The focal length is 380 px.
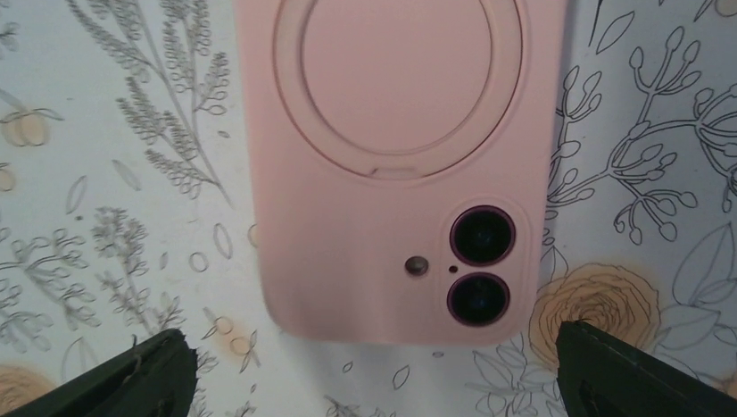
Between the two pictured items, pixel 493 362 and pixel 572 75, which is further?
pixel 493 362

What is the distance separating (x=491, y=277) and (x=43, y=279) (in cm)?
14.2

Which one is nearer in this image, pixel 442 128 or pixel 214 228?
pixel 442 128

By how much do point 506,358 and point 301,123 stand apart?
9.4cm

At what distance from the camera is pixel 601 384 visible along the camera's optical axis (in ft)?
0.25

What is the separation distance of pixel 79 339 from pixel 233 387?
55mm

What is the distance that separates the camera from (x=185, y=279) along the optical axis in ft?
0.40

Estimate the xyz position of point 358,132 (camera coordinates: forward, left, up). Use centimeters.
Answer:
(9.6, 0.3, 1.9)

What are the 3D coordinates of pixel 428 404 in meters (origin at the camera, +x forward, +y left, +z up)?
(0.127, -0.020, -0.066)

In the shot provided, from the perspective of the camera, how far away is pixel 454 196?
3.79 inches

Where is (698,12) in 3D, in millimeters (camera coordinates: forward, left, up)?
(91, -79, 47)

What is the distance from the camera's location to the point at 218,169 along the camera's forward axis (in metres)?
0.11

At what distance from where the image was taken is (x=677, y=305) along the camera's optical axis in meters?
0.11

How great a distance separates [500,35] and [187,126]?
0.280 feet

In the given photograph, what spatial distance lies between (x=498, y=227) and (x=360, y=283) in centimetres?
4.1

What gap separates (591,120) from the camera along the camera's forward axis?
0.10 meters

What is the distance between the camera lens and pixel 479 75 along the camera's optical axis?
89 mm

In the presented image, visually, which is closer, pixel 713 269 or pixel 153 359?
pixel 153 359

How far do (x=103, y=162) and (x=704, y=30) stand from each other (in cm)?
16.4

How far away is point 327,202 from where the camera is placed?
0.10 metres

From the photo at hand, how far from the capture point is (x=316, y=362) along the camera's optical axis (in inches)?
4.95
